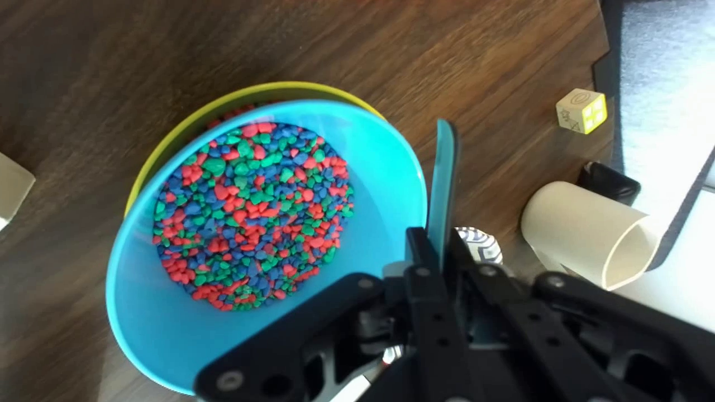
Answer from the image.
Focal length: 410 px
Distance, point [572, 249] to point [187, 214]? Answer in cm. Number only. 33.9
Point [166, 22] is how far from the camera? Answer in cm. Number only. 23.1
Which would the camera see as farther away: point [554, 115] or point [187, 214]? point [554, 115]
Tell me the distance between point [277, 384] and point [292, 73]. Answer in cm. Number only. 22.7
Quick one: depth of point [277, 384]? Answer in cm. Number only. 8.6
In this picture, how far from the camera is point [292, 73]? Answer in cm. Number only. 27.4
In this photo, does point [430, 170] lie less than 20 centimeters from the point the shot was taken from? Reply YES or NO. NO
